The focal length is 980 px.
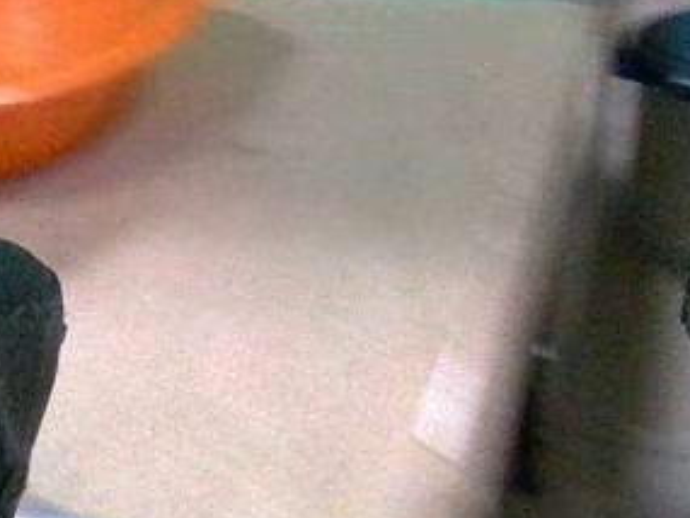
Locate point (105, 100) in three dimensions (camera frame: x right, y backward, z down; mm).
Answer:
(-87, -348, -57)

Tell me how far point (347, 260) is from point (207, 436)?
3.16 inches

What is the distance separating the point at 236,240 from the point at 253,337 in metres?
0.050

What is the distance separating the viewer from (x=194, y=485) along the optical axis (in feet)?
0.744

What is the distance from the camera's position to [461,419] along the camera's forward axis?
241 millimetres

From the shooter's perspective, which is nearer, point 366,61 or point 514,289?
point 514,289

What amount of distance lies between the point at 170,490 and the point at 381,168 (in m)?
0.152

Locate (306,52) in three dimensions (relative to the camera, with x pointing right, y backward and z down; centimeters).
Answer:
(-1.7, -41.8, -9.0)

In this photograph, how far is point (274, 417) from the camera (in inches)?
9.58

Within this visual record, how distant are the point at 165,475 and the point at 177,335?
53 mm

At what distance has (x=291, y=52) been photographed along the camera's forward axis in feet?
1.375

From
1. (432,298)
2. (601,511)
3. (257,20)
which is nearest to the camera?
(432,298)

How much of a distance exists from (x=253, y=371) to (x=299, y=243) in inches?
2.42

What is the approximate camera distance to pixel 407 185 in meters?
0.331

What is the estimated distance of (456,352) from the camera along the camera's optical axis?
26.0 cm

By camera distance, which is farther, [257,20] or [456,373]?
[257,20]

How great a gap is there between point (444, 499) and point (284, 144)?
0.174 m

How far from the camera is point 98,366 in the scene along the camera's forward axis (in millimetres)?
265

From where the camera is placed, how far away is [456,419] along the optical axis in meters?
0.241

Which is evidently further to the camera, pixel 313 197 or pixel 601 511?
pixel 601 511

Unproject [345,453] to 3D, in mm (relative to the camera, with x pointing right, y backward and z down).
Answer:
(0, -232, 46)

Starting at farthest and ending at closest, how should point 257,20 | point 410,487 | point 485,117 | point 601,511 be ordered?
point 601,511 → point 257,20 → point 485,117 → point 410,487

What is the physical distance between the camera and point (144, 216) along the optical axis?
32.7 centimetres
